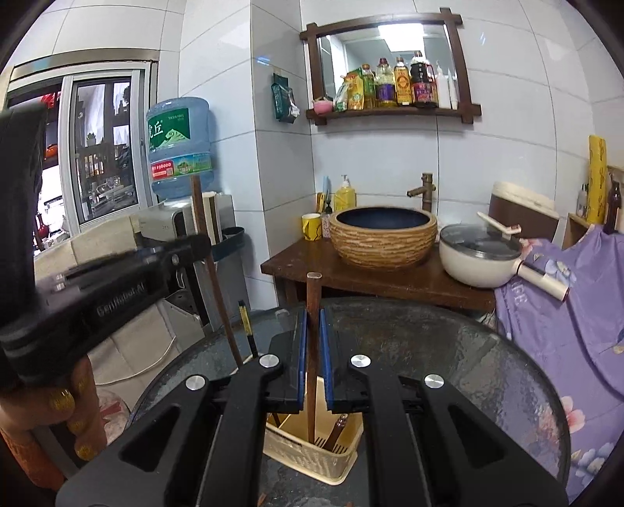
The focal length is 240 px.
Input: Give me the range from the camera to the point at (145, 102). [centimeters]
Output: 74.1cm
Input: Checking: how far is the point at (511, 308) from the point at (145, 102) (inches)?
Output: 62.4in
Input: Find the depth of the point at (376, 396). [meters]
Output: 0.057m
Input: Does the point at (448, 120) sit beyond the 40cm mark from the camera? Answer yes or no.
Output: yes
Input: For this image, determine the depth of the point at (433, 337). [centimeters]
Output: 44.6cm
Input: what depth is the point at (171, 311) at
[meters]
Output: 0.951m
